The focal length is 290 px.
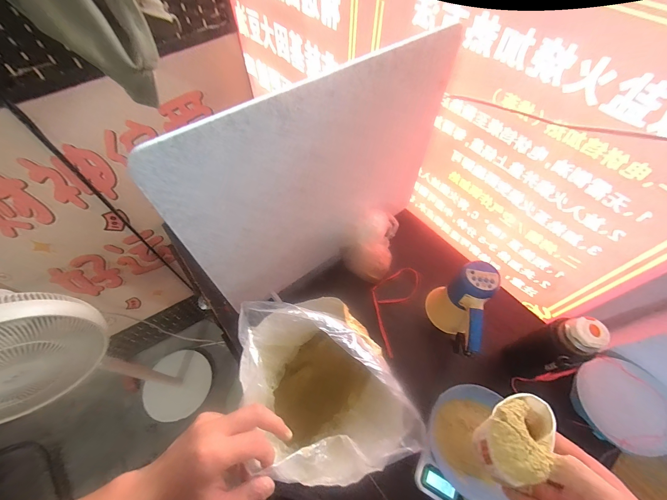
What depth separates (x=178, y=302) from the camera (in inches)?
54.07

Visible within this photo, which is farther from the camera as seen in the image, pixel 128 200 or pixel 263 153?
pixel 128 200

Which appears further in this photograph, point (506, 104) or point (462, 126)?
point (462, 126)

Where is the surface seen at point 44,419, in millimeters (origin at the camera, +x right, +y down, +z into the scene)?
(-1409, 827, 1411)

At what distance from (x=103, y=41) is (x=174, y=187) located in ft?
1.083

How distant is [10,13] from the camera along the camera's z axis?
1.625 feet

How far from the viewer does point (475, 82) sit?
73.0cm

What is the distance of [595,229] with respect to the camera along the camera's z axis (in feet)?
2.234

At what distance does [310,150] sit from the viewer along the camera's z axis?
1.634 feet

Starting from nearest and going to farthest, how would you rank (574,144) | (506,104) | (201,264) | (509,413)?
(509,413), (201,264), (574,144), (506,104)

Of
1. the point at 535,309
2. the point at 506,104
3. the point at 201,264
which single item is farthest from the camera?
the point at 535,309

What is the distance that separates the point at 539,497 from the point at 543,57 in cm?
74.9

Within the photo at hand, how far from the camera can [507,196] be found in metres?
0.829

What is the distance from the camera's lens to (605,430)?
59.1cm

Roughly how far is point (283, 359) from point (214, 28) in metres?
0.775

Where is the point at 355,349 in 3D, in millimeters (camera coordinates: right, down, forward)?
(26, 117, 341)

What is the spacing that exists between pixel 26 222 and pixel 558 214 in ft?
4.501

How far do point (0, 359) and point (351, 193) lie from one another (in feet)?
2.560

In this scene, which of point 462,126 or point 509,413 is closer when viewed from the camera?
point 509,413

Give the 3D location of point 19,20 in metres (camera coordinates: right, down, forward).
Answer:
(-0.552, -0.404, 0.509)

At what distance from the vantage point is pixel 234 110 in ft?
1.178

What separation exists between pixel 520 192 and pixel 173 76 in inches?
37.05

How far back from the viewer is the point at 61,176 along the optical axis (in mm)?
694
